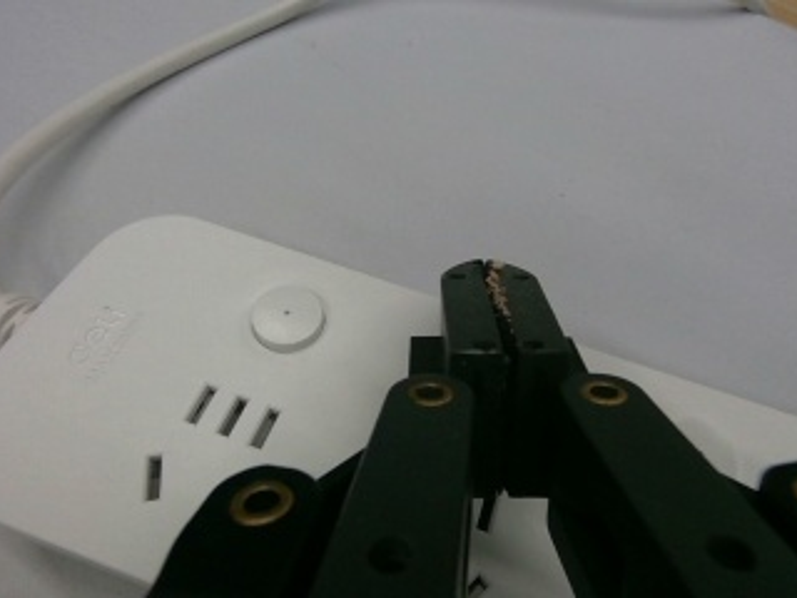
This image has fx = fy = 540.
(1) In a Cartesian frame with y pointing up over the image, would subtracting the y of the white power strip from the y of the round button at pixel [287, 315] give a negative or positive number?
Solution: positive
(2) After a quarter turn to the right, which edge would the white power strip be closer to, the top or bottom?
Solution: top
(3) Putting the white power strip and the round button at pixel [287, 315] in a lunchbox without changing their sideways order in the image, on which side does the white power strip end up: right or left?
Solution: left
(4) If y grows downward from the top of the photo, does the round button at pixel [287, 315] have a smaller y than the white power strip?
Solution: yes
